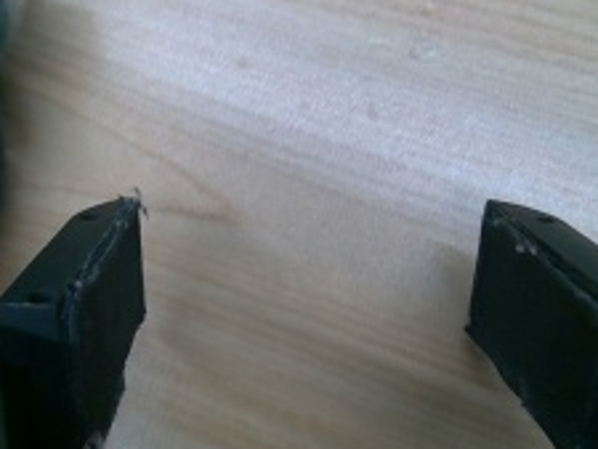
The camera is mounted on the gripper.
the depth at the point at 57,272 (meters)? Roughly 0.070 m.
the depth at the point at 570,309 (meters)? Roughly 0.072 m.
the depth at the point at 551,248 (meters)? Roughly 0.077 m.
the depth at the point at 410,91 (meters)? Roughly 0.121 m.
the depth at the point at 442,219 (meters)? Roughly 0.114 m.
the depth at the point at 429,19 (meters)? Roughly 0.124 m.
